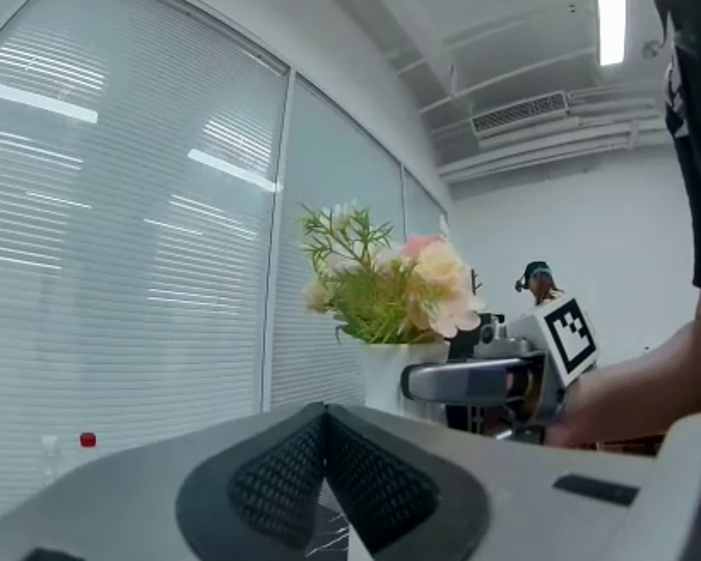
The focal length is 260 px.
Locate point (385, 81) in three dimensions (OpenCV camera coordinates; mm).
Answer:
(320, -1627, 1808)

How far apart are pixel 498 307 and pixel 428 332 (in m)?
2.536

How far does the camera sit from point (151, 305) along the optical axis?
22.76 inches

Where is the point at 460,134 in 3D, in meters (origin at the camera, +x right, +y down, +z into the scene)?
(1.167, -1.502, 2.393)

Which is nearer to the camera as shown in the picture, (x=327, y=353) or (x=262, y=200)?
(x=262, y=200)

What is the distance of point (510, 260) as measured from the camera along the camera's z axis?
231.5cm

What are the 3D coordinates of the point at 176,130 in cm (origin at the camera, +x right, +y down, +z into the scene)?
(-53.9, -48.0, 64.0)

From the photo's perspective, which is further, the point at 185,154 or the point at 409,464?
the point at 185,154

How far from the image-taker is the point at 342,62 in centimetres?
136.5

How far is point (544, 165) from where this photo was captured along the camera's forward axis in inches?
87.50

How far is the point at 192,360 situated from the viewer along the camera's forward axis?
25.74 inches

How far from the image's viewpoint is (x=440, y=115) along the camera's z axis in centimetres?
235.2

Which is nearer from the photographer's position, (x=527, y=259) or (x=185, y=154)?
(x=185, y=154)

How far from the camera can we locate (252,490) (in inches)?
2.35

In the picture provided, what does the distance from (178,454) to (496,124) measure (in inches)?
104.54

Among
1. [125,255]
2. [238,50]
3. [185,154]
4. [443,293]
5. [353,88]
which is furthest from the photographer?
[353,88]

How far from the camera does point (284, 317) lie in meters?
0.915

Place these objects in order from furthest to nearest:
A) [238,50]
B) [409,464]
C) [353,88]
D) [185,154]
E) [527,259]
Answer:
[527,259] → [353,88] → [238,50] → [185,154] → [409,464]

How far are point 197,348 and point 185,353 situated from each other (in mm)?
39

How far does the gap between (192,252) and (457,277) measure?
746 millimetres

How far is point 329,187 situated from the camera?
1.168 m

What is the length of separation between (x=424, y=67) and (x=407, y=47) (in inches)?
9.83

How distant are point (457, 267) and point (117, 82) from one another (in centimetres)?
100.7
